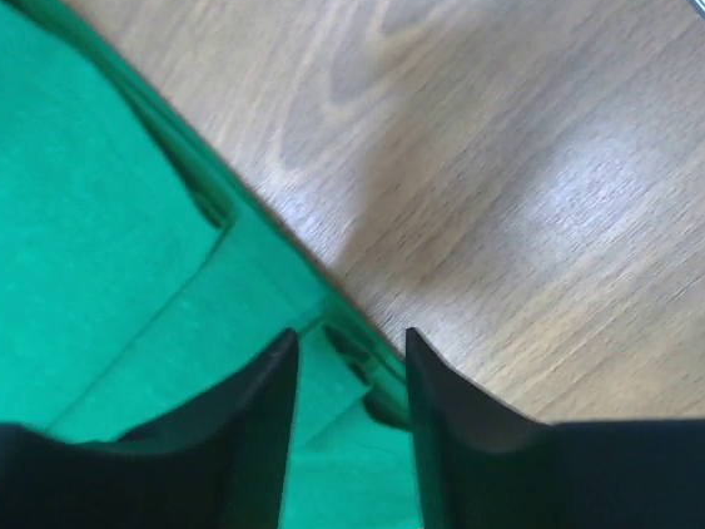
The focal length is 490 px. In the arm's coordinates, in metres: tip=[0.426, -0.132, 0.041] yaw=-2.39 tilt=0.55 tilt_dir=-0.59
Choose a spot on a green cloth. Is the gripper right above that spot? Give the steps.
Green cloth: pixel (113, 303)
Spot straight below the gripper: (360, 309)
Gap right in the picture ~ -0.092 m
Gap up in the picture ~ 0.000 m
Picture right, in the arm's axes = (cos(yaw), sin(yaw)) = (cos(-2.39), sin(-2.39)) = (-0.731, -0.683)
Picture up, in the arm's axes = (-sin(yaw), cos(yaw)) = (0.683, -0.731)
Move = gap right * picture right + gap up * picture up = -0.092 * (-0.731, -0.683) + 0.000 * (0.683, -0.731) = (0.067, 0.063) m
Target = tip + move = (0.426, -0.132) + (0.067, 0.063) = (0.493, -0.069) m
Distance to move = sqrt(0.067**2 + 0.063**2) = 0.092 m
Lined up (within 0.02 m)? 0.092 >= 0.02, so no
